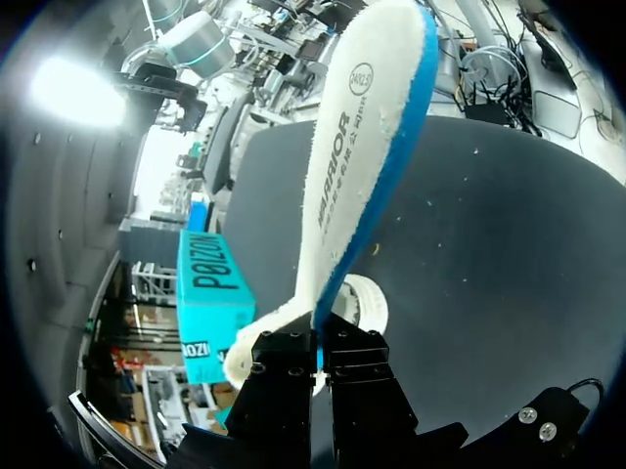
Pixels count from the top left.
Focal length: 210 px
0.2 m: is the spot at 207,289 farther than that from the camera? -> yes
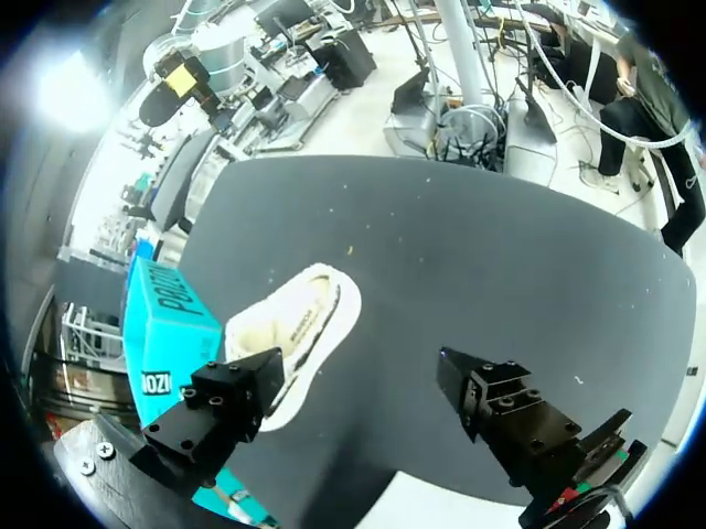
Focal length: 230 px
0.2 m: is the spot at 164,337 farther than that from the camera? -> yes
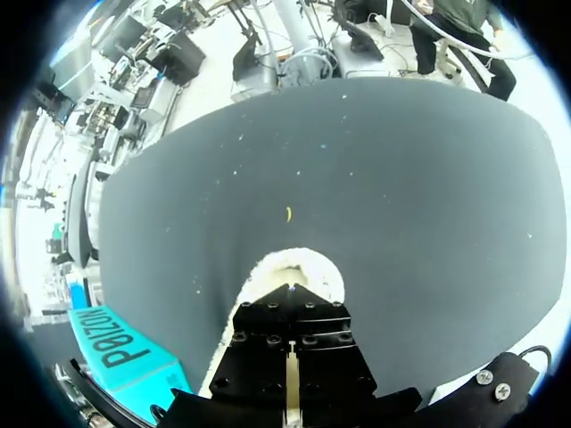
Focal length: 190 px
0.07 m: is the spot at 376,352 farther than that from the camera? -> yes
